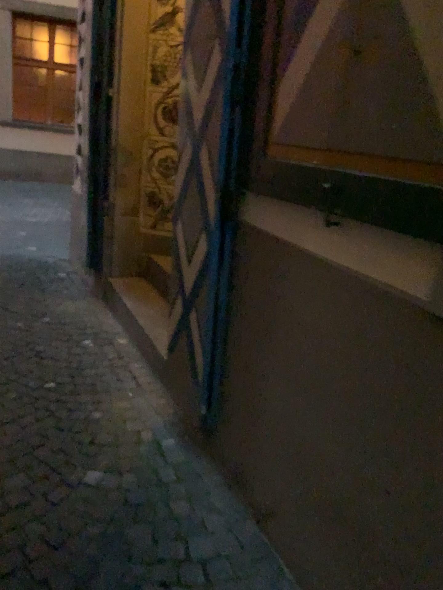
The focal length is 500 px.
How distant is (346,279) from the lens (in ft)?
4.01

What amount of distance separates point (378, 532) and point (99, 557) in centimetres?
87

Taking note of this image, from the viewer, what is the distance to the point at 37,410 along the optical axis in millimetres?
2273

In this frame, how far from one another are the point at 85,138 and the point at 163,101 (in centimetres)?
59

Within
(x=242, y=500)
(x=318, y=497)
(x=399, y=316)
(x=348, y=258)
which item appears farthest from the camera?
(x=242, y=500)

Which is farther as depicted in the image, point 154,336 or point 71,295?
point 71,295

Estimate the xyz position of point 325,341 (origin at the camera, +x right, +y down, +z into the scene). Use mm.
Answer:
(276, 139, 1308)

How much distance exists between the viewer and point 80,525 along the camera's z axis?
1.64 m

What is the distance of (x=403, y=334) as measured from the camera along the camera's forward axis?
1.06m

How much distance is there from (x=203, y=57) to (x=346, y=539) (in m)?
1.51

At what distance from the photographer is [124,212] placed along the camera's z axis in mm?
3484

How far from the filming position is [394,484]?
110cm

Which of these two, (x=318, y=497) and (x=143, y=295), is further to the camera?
(x=143, y=295)

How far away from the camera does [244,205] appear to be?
166 cm

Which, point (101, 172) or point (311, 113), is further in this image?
point (101, 172)

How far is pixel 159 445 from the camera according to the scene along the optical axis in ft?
6.82

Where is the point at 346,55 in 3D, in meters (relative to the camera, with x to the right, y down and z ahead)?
(0.29, -0.54, 1.14)

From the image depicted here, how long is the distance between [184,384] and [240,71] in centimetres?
123

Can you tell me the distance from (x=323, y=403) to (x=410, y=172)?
643mm

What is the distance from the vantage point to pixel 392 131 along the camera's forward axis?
104 centimetres

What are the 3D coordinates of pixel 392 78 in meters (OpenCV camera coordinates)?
(0.36, -0.44, 1.03)

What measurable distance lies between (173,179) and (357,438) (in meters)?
2.58

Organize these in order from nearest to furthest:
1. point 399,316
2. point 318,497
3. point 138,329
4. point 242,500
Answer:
point 399,316 < point 318,497 < point 242,500 < point 138,329
